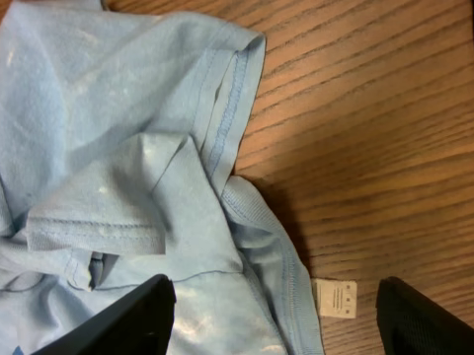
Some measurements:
- If a marble started at the small white tag near (333, 292) and rolled straight toward the left edge of the photo, would it cross the photo's centre line?
- Yes
- The small white tag near (333, 292) should sit in the middle of the final image. Adding canvas is not allowed, only trimming: which side, left or right?
- Left
